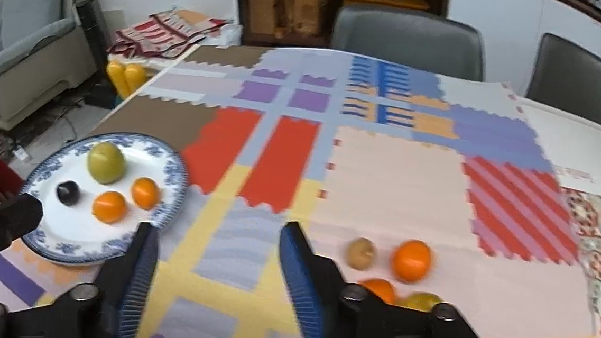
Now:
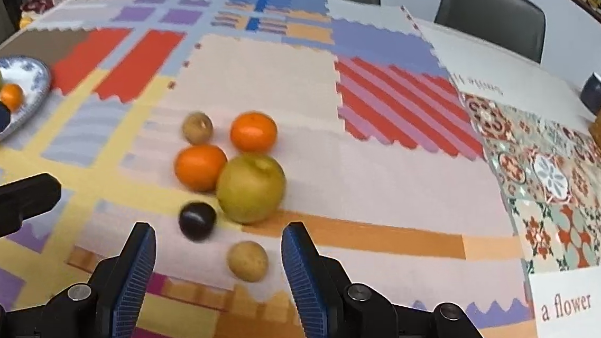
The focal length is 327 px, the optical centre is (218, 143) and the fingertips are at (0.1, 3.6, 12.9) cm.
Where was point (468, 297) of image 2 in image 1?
out of view
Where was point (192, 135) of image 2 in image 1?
[357, 263]
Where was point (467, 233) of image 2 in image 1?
[560, 337]
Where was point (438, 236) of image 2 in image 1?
out of view
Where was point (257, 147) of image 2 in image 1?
[417, 278]
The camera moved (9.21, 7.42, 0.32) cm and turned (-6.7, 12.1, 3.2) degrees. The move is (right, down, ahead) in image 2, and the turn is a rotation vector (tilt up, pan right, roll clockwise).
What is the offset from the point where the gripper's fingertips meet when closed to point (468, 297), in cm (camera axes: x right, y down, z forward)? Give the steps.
Same point in image 1: out of view, so can't triangulate
Estimated depth ≈ 17.6 cm
Right of the camera ≈ 19.3 cm
Down from the camera ≈ 11.9 cm
From the fingertips = (right, down, depth) − fingertips = (19.3, 11.9, 17.6) − (0.1, 3.6, 12.9) = (19.2, 8.3, 4.7) cm
Between the fingers? no
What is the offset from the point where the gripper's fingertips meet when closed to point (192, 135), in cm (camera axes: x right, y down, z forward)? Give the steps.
Same point in image 1: (357, 263)
Lens distortion: too large to triangulate
Estimated depth ≈ 28.0 cm
Right of the camera = (x − centre x) × depth ÷ focal length = (192 − 218) × 28.0 ÷ 327 = -2.2 cm
Down from the camera = (y − centre y) × depth ÷ focal length = (135 − 143) × 28.0 ÷ 327 = -0.7 cm
From the fingertips = (right, down, depth) − fingertips = (-2.2, -0.7, 28.0) − (0.1, 3.6, 12.9) = (-2.3, -4.3, 15.1) cm
Between the fingers? no
